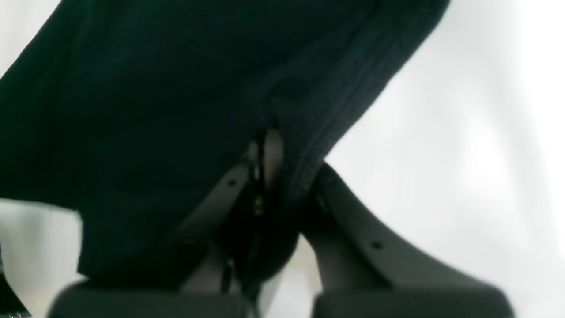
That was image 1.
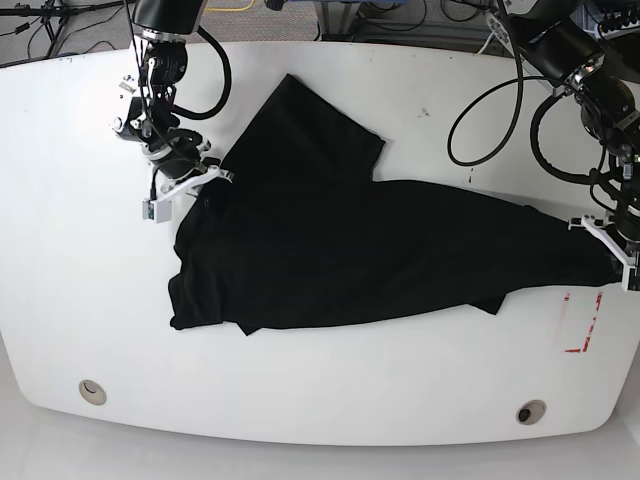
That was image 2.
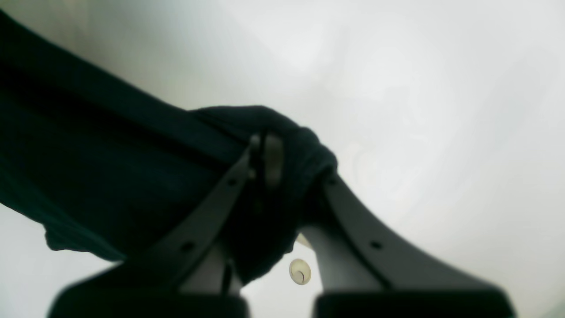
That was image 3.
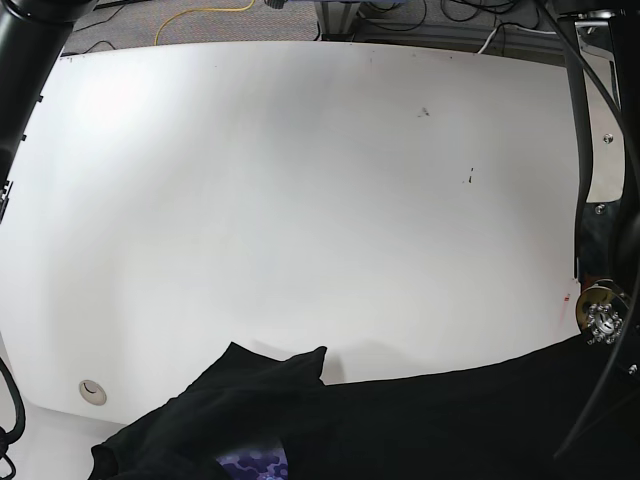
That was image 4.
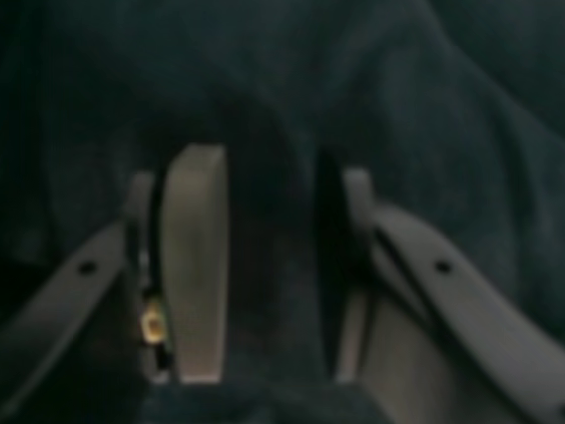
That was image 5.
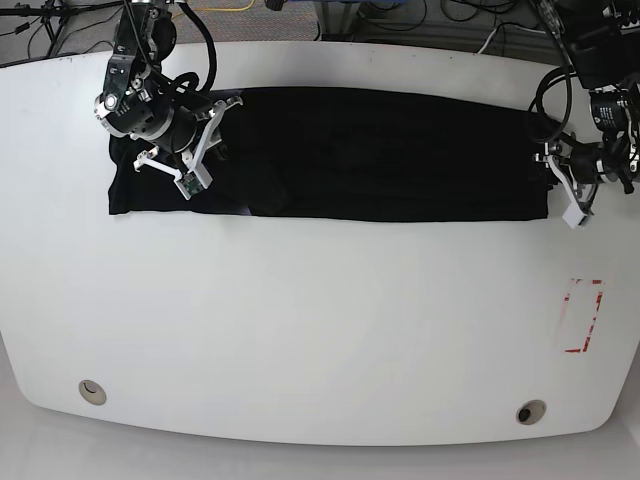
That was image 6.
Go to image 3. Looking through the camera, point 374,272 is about 0.052 meters away.
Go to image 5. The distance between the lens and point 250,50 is 0.128 meters.
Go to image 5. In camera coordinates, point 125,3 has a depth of 0.126 meters.
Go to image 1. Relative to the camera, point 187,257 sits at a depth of 0.055 meters.
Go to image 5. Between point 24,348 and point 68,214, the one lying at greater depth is point 68,214.
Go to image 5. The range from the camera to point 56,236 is 0.134 meters.
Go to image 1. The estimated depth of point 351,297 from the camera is 0.038 meters.
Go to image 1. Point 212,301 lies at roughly 0.039 meters from the camera.
